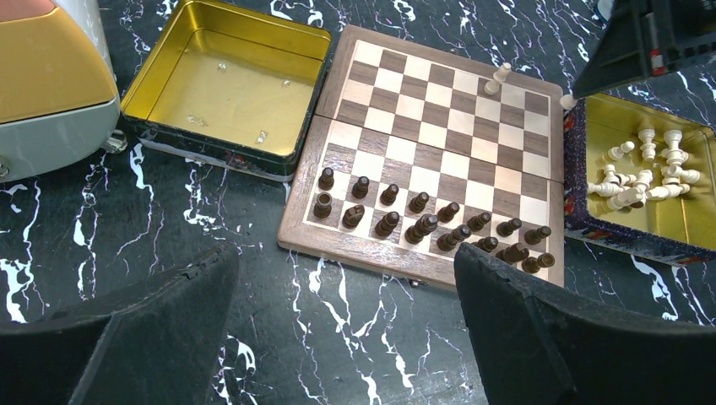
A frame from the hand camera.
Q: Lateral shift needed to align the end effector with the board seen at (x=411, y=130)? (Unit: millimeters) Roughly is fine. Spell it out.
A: Right by sixty-nine millimetres
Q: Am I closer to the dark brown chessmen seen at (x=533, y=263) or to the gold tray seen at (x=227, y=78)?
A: The dark brown chessmen
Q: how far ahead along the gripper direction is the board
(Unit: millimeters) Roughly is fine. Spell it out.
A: Two hundred forty millimetres
